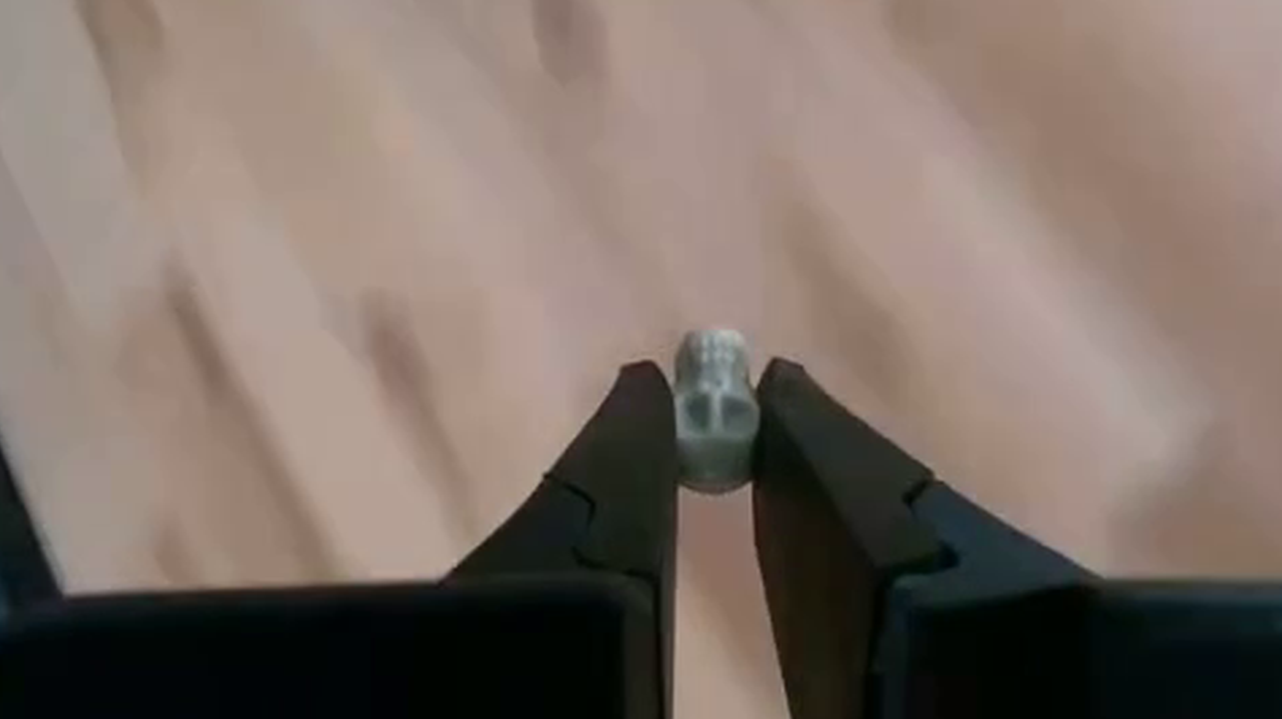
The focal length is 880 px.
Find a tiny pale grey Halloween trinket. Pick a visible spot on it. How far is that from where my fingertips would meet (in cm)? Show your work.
Where the fingertips would meet: pixel (732, 401), depth ≈ 10.9 cm
Tiny pale grey Halloween trinket: pixel (709, 387), depth ≈ 9.6 cm
Forward = object depth - fingertip depth = 9.6 - 10.9 = -1.3 cm
Right of the fingertips ≈ -0.4 cm
Down from the fingertips ≈ -0.4 cm
Total distance = sqrt(forward^2 + right^2 + down^2) = sqrt((-1.3)^2 + (-0.4)^2 + (-0.4)^2) = 1.4 cm
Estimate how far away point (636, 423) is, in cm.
8.8
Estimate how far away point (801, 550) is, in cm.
7.8
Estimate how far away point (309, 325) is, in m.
0.278
